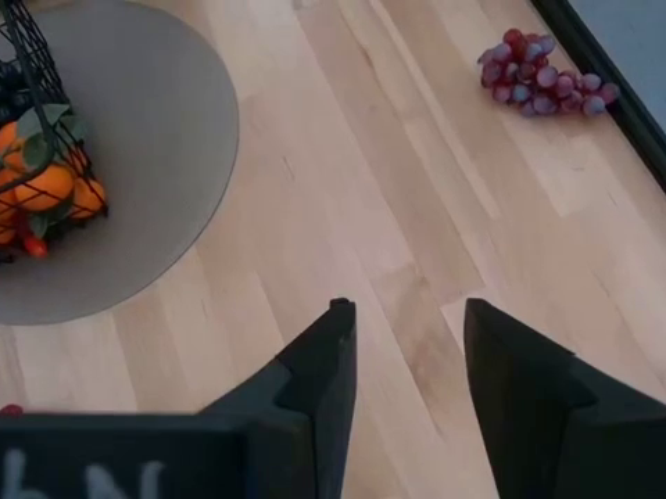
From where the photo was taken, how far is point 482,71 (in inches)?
16.77

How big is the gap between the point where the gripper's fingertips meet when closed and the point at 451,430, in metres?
0.281

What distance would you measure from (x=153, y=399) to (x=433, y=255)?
0.272 meters

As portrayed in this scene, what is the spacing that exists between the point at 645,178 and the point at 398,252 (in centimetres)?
23.8

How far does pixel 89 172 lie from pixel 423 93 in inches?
13.28

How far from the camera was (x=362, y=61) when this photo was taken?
1.539 ft

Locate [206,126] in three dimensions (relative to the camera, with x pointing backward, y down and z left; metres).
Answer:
(-0.467, -0.126, 0.129)

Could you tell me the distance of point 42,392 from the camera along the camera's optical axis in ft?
1.325

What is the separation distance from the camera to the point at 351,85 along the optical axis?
0.462 meters

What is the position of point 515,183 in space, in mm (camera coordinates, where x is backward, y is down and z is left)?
(-405, -61, -169)

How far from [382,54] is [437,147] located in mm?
125

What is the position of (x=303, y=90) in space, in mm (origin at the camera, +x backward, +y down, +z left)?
(-467, -165, 30)

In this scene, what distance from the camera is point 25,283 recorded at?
1.439 feet

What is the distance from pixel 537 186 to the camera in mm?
401

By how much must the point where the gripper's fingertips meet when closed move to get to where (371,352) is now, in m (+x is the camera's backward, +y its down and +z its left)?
(-0.267, 0.068, -0.015)

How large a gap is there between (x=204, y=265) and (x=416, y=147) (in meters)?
0.230

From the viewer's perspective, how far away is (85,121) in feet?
1.597

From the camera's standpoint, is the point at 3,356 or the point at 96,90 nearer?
the point at 3,356

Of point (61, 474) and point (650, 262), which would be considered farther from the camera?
point (650, 262)

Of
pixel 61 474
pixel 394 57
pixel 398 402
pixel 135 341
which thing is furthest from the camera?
pixel 394 57

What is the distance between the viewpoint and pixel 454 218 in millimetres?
402

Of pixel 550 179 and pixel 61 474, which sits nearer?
pixel 61 474

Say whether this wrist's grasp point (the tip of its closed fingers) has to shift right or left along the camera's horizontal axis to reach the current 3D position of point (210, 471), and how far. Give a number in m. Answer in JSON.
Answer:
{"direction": "left", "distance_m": 0.027}

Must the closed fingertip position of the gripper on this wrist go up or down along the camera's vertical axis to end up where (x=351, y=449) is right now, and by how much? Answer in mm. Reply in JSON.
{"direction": "down", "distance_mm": 141}

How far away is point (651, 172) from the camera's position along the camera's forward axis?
15.40 inches

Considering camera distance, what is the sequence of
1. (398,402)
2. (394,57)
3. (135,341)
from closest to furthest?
(398,402)
(135,341)
(394,57)

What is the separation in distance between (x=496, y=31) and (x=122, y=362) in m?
0.489
